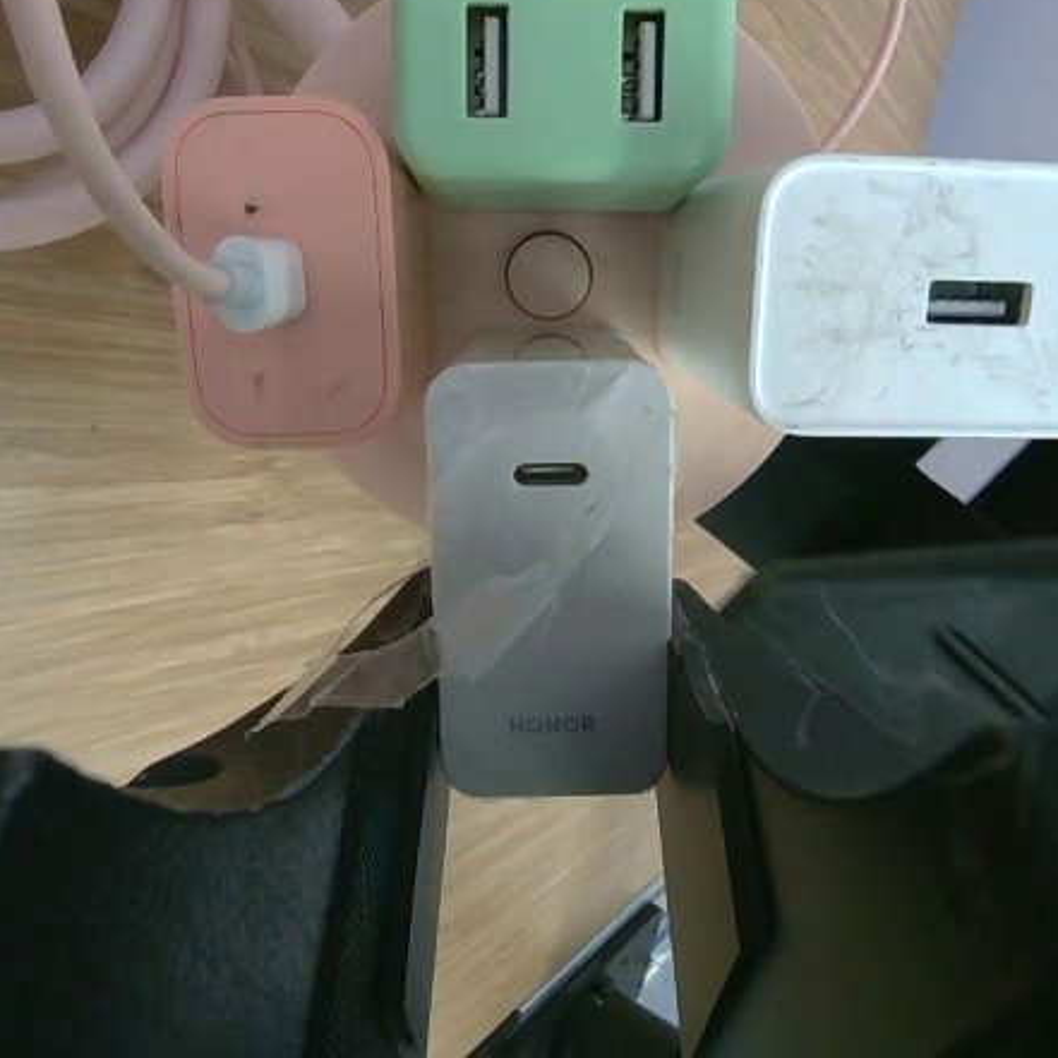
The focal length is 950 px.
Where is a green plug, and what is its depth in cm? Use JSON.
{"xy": [562, 75], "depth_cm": 9.8}
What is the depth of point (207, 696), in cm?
22.5
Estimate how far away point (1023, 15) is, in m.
0.629
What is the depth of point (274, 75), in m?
0.191
